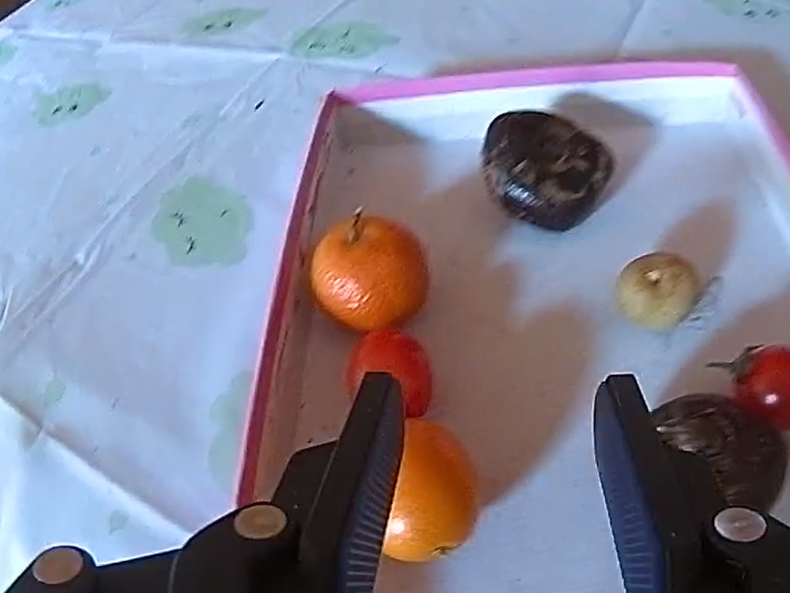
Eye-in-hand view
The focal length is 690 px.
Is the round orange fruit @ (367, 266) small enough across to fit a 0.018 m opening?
no
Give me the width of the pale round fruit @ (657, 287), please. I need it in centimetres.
2.7 cm
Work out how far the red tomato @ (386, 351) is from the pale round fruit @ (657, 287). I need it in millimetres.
87 mm
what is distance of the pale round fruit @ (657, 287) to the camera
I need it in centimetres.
21.4 cm
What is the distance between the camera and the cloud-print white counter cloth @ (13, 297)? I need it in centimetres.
25.3 cm
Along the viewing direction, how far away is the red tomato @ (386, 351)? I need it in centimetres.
19.8 cm
